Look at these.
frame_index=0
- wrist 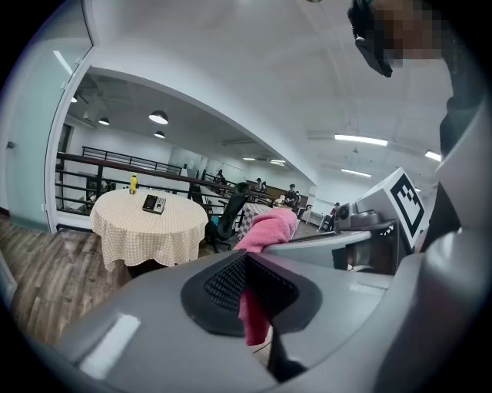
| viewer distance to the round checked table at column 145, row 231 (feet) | 1.8 |
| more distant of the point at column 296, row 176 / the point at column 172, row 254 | point at column 296, row 176 |
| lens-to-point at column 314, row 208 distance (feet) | 19.6 |
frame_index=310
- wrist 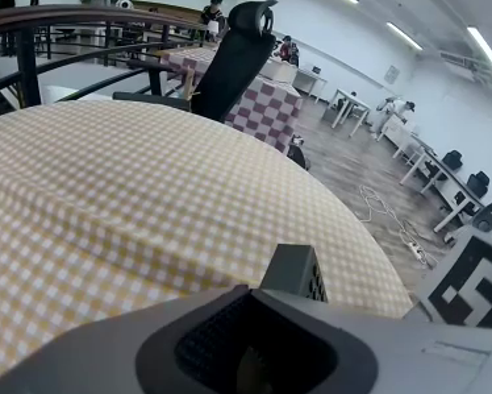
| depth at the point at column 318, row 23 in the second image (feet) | 15.2 |
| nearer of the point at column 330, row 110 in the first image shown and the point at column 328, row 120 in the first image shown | point at column 330, row 110 in the first image shown |
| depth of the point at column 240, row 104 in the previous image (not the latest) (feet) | 6.6 |
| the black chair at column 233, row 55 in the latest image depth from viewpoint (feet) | 2.6 |
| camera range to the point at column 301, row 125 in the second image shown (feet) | 11.7 |
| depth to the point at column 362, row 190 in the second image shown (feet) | 8.0 |
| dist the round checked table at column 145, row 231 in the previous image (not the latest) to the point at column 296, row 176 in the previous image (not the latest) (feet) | 22.5 |
